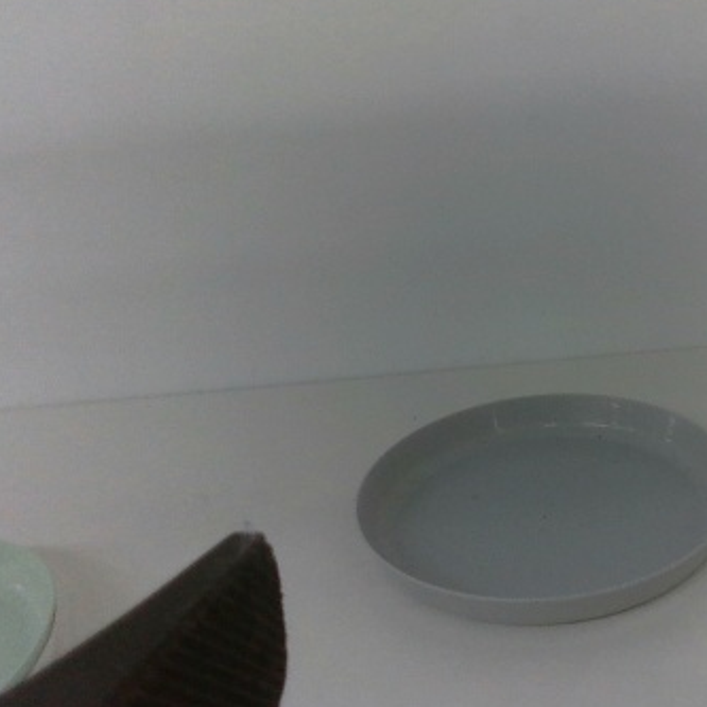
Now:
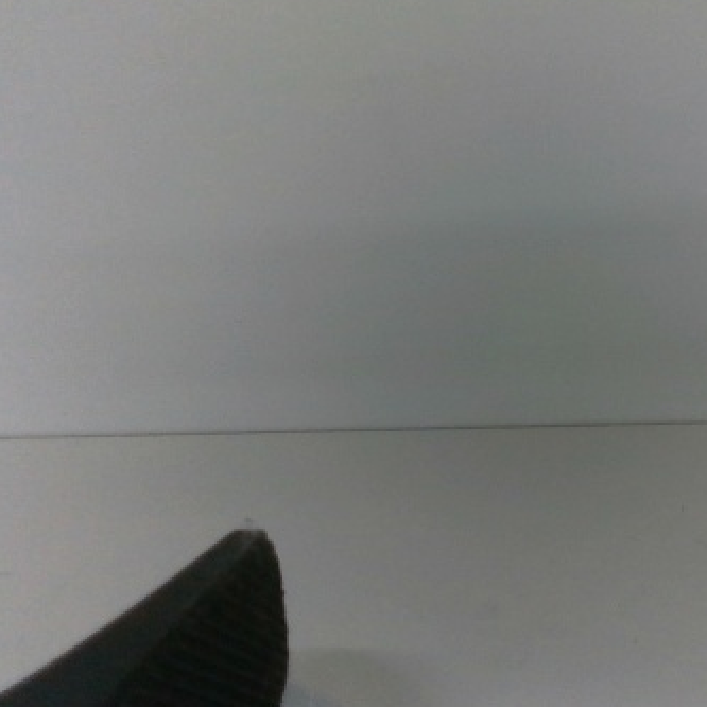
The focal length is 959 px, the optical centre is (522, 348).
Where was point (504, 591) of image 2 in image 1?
[206, 471]
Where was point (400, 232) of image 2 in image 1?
[126, 121]
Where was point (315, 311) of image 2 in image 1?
[31, 222]
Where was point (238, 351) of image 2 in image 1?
out of view
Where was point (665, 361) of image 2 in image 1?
[389, 280]
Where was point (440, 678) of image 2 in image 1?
[118, 532]
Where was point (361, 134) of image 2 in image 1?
[95, 7]
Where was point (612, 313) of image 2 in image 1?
[336, 219]
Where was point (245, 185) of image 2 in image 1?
out of view
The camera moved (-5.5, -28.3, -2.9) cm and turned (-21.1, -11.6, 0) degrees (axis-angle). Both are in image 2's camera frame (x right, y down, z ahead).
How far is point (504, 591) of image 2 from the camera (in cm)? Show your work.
Same point in image 1: (206, 471)
Lens distortion: small
With the camera's turn undone = (206, 471) rotated by (21.1, 11.6, 0) degrees = (408, 114)
Parallax in y = 114 - 591 = -477 px
Pixels from centre = 114 - 348 = -234 px
Depth = (focal length * move down - pixels from centre * move ahead) / parallax = (959 * (-28.3) - (-234) * (-2.9)) / (-477) = (-27139.7 - 678.6) / (-477) = -27818.3 / (-477) = 58.3 cm
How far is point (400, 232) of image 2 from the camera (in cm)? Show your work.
Same point in image 1: (126, 121)
Lens distortion: small
With the camera's turn undone = (126, 121) rotated by (21.1, 11.6, 0) degrees = (293, -278)
Parallax in y = -278 - 232 = -510 px
Pixels from centre = -278 - 348 = -626 px
Depth = (focal length * move down - pixels from centre * move ahead) / parallax = (959 * (-28.3) - (-626) * (-2.9)) / (-510) = (-27139.7 - 1815.4) / (-510) = -28955.1 / (-510) = 56.8 cm
